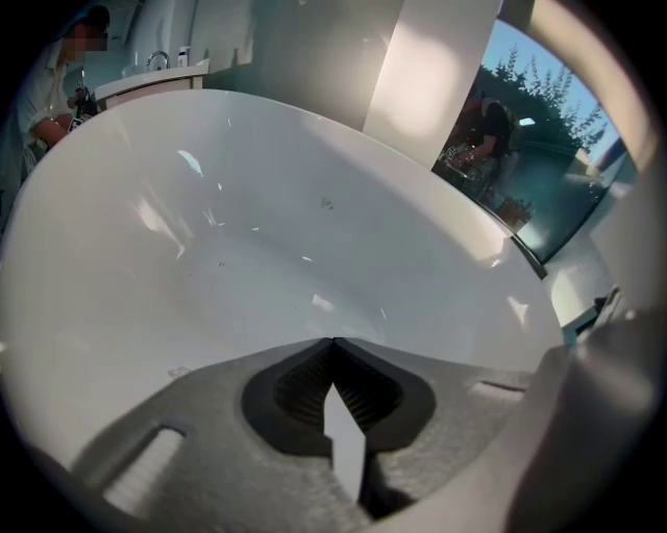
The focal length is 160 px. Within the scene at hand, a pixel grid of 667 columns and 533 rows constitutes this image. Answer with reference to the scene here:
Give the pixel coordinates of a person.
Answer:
[52, 94]

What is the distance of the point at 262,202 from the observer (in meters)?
0.487

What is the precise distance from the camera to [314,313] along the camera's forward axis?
47.0 centimetres

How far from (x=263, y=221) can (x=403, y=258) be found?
0.474m

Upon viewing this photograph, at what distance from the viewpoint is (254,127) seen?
35.9 cm

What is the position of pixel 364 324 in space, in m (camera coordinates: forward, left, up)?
(0.477, -0.094, -0.184)

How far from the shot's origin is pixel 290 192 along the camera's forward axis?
0.455m

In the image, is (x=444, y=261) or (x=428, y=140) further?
(x=444, y=261)

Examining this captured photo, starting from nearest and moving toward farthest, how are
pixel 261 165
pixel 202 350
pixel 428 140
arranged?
1. pixel 428 140
2. pixel 202 350
3. pixel 261 165

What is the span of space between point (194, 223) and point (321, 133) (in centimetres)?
51.4

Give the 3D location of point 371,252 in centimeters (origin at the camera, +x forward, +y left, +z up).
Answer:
(45.4, -10.9, 4.1)

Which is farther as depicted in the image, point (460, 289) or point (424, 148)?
point (460, 289)

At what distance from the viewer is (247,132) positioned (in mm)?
368

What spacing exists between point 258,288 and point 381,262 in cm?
38.7

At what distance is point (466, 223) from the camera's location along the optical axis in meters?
0.305

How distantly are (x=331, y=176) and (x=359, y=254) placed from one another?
0.775 ft

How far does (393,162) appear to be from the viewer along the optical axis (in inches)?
12.39

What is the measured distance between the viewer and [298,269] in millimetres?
513
